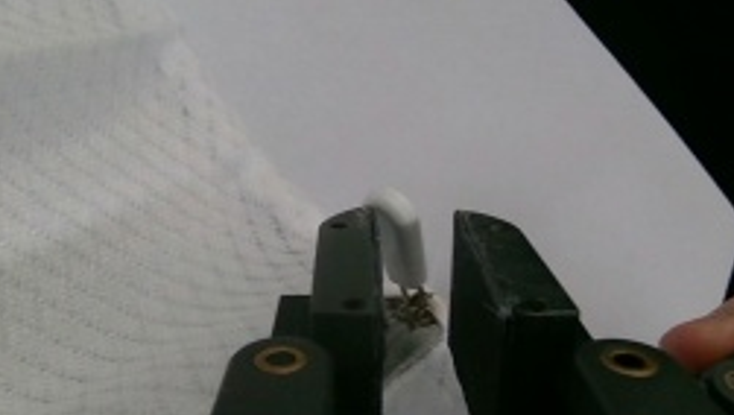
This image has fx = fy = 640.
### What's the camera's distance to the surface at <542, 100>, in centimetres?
29cm.

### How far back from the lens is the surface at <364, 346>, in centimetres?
8cm.

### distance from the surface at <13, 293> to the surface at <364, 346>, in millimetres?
75mm.

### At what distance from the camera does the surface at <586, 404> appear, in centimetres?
7cm.

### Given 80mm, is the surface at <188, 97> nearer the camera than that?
No.

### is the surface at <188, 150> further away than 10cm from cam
Yes.

